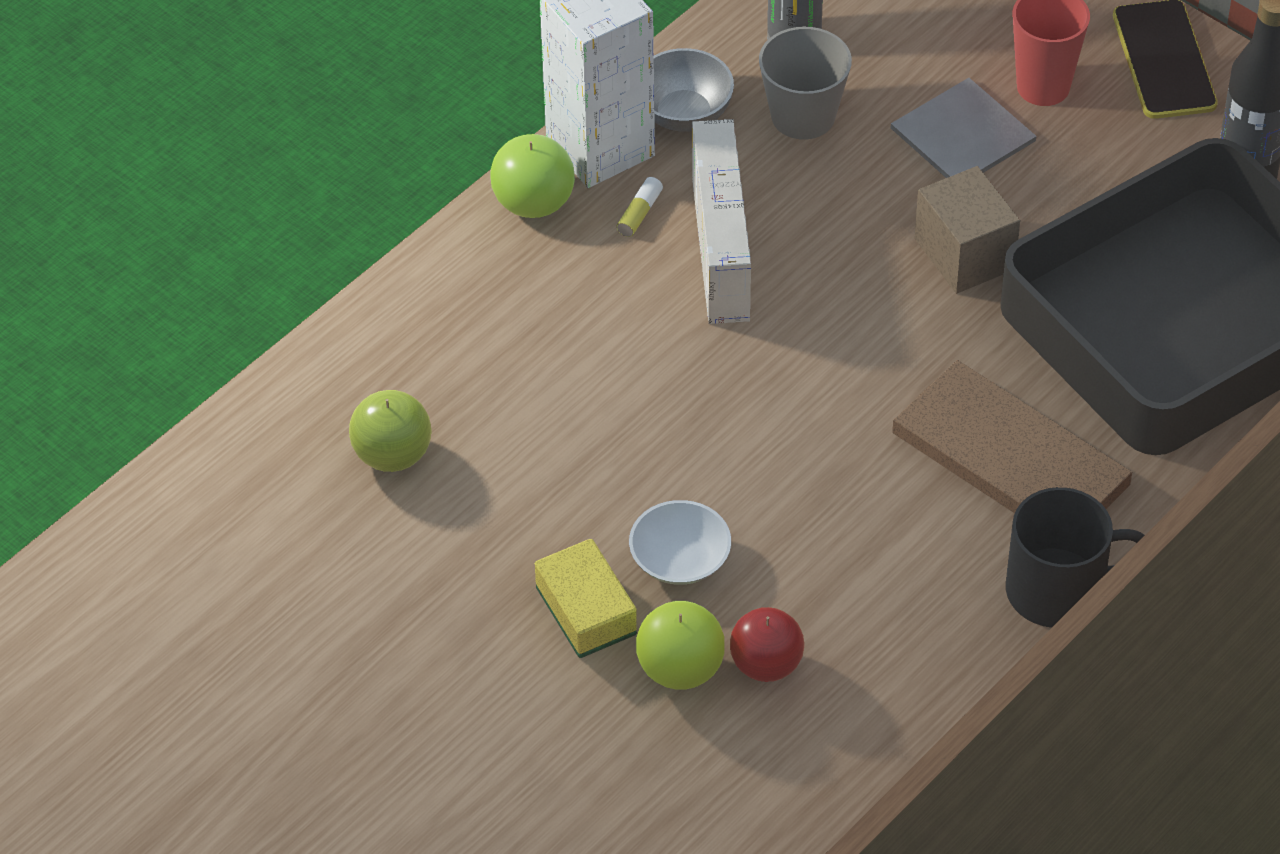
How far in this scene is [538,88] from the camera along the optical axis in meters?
4.86

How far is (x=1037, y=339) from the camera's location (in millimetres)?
3347

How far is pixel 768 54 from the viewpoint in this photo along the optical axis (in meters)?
3.51

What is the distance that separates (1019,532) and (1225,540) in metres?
0.18

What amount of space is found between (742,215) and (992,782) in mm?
619

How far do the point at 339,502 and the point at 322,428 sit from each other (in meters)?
0.09

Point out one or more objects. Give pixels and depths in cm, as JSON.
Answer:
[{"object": "battery", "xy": [639, 206], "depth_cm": 345.3}, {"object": "mug", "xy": [1058, 552], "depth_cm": 321.2}]

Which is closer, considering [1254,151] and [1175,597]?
[1175,597]

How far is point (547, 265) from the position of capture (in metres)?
3.43

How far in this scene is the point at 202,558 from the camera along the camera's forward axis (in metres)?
3.22

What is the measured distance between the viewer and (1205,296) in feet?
11.14

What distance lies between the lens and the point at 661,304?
11.156 ft

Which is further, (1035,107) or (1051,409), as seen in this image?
(1035,107)

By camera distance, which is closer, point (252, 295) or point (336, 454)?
point (336, 454)

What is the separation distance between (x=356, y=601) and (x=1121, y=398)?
707 mm

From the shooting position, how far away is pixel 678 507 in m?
3.23

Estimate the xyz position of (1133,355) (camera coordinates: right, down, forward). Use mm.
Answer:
(455, -66, 3352)

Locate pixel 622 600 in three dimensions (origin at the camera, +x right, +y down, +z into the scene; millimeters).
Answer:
(-15, 150, 3142)
